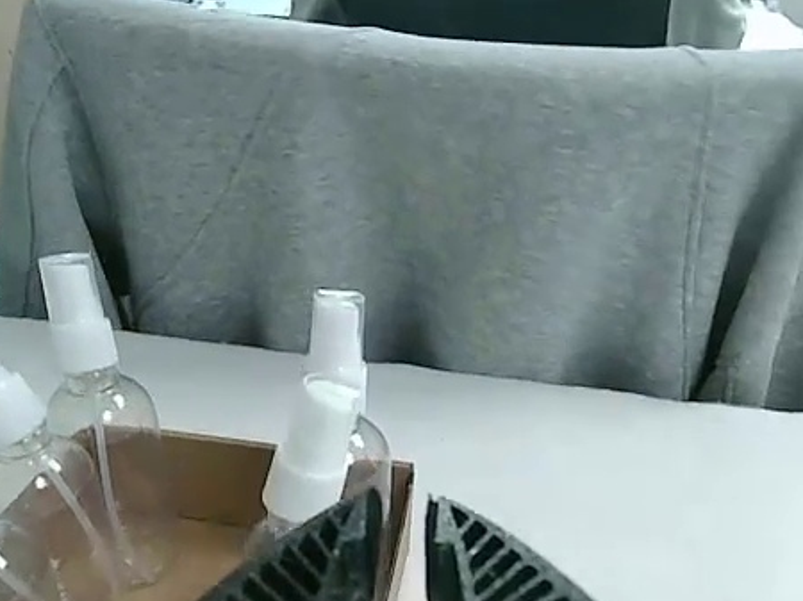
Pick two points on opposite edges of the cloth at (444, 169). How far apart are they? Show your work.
Physical size ≈ 19.6 cm
Edge pixels: (426, 365), (456, 41)
Apparent size = √((456 − 426)² + (365 − 41)²) = 325 px
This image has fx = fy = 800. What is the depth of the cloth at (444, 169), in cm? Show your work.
Distance = focal length × physical size / apparent size = 800 × 19.6 / 325 = 48.2 cm
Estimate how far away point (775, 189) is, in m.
0.454
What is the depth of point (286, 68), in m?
0.439
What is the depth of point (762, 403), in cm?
52.6
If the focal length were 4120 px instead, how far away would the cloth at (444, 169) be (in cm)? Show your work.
Distance = focal length × physical size / apparent size = 4120 × 19.6 / 325 = 248.5 cm
